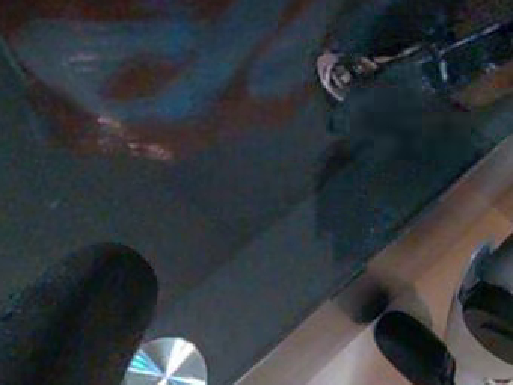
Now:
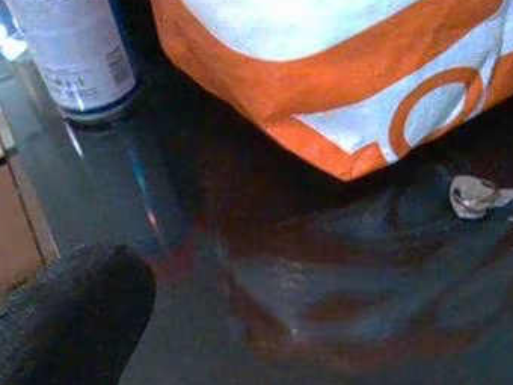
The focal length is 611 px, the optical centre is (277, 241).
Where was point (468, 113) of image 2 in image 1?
out of view
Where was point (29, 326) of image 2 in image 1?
on the gripper
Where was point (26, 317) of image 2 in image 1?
on the gripper
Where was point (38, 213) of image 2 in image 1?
out of view
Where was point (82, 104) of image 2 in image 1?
out of view
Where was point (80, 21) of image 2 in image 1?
out of view
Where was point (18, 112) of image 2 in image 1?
out of view
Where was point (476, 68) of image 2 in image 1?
out of view
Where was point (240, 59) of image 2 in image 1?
out of view
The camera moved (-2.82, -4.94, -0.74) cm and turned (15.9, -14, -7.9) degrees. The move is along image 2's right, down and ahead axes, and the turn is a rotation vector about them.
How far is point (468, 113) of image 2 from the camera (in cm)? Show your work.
Match in image 1: out of view, so can't triangulate
Estimated depth ≈ 33.6 cm
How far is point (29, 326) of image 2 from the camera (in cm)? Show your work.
Match in image 1: it moves with the camera, so can't triangulate
Estimated depth ≈ 7.0 cm
